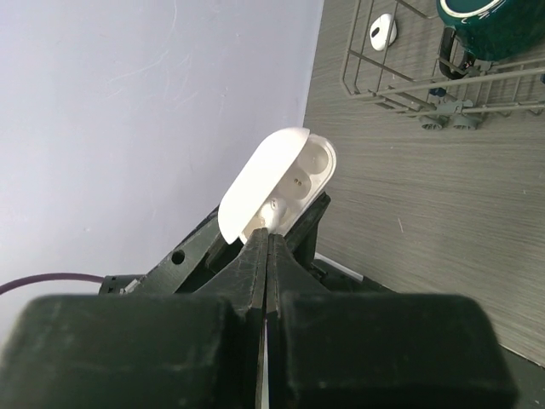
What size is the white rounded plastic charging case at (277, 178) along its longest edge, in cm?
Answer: I'd say 6.1 centimetres.
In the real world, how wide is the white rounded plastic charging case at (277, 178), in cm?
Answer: 3.6 centimetres wide.
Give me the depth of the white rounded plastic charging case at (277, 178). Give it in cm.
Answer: Depth: 14.4 centimetres.
